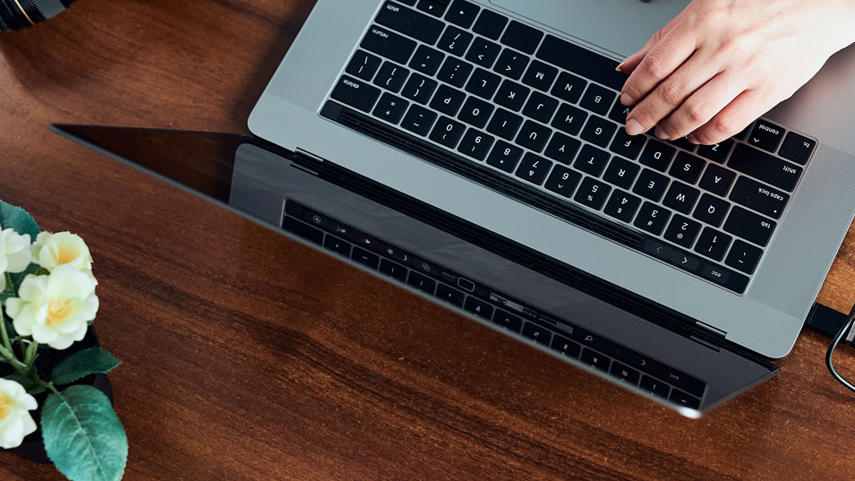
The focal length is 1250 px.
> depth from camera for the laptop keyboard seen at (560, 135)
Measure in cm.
About 70.3 cm.
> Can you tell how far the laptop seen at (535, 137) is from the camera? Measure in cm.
About 70.3 cm.
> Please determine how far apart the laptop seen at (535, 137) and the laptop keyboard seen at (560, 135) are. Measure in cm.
About 1.4 cm.
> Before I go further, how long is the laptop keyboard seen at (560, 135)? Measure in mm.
About 256 mm.
